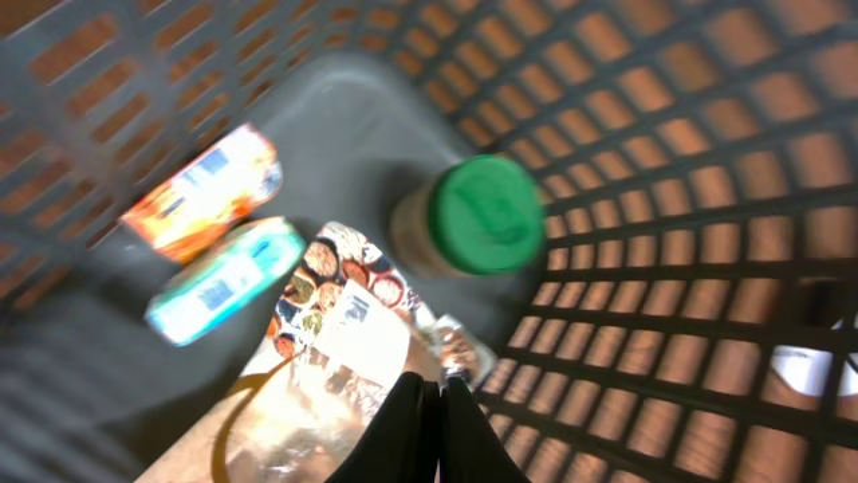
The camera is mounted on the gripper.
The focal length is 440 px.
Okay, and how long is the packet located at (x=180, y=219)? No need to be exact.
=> 3 in
